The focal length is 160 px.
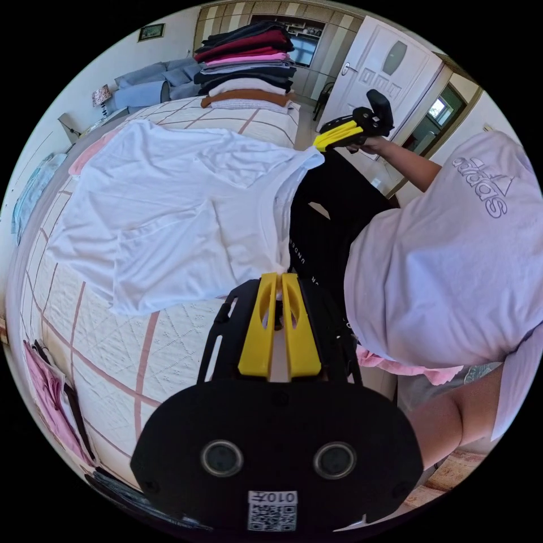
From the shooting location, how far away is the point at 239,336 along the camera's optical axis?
7.6cm

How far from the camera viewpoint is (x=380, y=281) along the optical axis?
284mm

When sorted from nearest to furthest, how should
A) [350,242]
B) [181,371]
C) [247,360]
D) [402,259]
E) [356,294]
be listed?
[247,360]
[181,371]
[402,259]
[356,294]
[350,242]

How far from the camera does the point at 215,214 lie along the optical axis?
288 mm

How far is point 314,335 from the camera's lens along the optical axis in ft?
0.250

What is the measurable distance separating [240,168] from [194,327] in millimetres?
365

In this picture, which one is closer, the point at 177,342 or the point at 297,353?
the point at 297,353

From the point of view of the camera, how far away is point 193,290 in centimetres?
23.8

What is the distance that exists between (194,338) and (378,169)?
2.858 metres

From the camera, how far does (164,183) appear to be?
285 millimetres

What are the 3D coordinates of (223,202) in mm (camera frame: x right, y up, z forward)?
(-105, 156, 300)

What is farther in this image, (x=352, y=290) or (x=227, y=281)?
(x=352, y=290)

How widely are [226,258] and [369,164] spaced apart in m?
2.684

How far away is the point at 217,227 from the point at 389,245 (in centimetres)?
35.8

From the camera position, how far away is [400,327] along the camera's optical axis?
0.772 ft

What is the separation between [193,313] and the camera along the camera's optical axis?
0.762ft

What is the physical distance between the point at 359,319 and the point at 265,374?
13.48 inches

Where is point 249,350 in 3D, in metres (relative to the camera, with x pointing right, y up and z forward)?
(-0.012, -0.034, 0.070)

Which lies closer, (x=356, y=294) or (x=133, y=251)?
(x=133, y=251)

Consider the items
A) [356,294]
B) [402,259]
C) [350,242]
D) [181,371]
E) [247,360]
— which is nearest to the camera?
[247,360]

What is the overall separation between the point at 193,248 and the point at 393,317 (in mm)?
396

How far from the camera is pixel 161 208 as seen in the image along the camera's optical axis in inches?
10.49

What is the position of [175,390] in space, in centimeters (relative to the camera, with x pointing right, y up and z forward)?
(-16.1, -18.3, 18.7)
